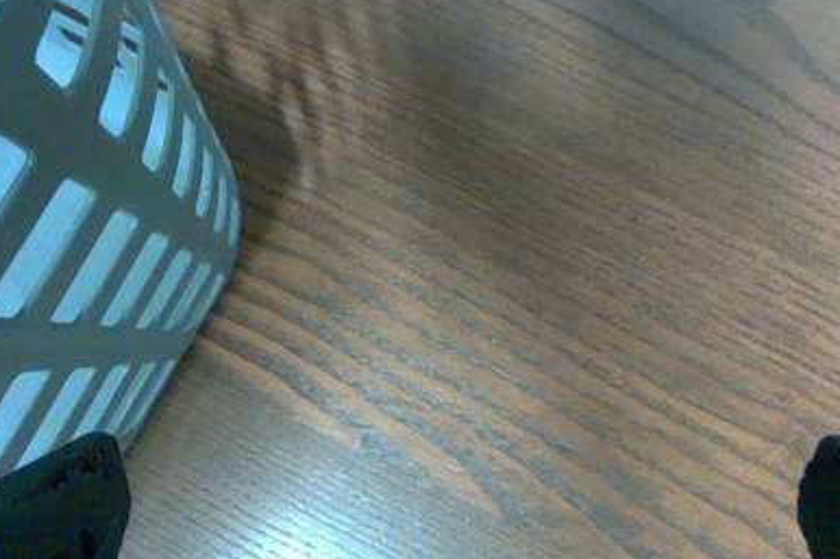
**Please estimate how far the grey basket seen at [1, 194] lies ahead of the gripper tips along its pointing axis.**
Looks like 0.019 metres.

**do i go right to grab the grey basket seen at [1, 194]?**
No.

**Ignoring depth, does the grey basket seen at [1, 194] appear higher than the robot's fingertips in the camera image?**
Yes.

